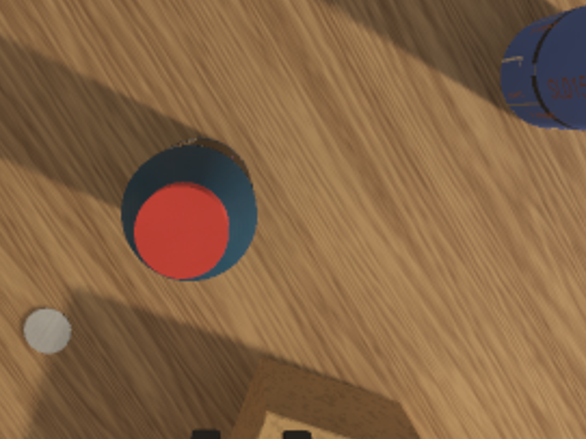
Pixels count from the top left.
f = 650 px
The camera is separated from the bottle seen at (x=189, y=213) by 20.6 cm.
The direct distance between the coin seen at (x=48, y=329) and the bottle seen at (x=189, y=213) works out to 16.4 cm.
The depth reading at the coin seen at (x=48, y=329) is 32.7 cm.
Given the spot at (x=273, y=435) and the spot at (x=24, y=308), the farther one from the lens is the spot at (x=24, y=308).
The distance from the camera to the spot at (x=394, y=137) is 33.0 cm.
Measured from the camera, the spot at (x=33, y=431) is 33.8 cm away.
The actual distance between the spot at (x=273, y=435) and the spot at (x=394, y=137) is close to 15.4 cm.
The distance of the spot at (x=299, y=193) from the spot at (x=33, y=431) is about 18.9 cm.
